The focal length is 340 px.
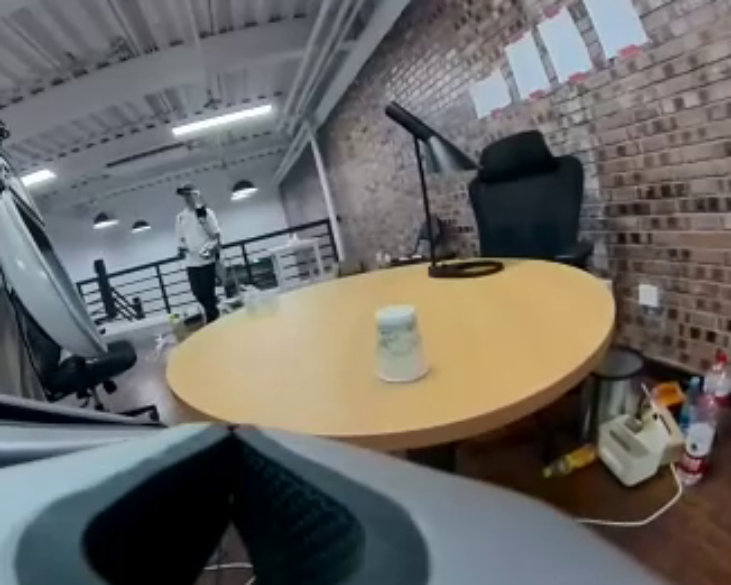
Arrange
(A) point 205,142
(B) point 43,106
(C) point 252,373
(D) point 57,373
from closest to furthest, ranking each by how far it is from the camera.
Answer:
(C) point 252,373, (D) point 57,373, (B) point 43,106, (A) point 205,142

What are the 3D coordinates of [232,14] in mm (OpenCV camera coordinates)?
(-1015, -2559, 2342)

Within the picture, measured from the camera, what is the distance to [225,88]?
11.702 ft

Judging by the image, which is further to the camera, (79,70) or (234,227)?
(234,227)

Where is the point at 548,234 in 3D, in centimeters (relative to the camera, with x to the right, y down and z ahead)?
(76.5, -22.0, 143.1)

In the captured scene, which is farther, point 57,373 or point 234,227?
point 234,227

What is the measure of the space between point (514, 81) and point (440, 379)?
196.8cm

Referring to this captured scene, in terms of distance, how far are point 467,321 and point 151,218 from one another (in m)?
4.943

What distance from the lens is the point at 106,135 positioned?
133.89 inches

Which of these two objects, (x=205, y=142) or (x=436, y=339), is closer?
(x=436, y=339)

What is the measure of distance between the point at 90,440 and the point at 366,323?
2.229 feet

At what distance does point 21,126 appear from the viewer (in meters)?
1.907

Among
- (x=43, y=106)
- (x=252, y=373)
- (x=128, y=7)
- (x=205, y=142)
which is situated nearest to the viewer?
(x=252, y=373)

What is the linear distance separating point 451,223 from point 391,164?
1.031m

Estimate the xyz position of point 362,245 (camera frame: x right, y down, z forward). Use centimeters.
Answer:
(-3.3, -65.4, 484.8)

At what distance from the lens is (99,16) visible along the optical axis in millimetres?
1555

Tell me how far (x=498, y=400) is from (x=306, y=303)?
2.399ft

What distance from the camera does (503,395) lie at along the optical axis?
40.5cm

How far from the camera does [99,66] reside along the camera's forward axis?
2.129 m

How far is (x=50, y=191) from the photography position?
3424 mm

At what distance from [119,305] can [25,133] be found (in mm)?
3065

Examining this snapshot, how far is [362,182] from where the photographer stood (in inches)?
165.71

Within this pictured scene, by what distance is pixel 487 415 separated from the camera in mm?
380
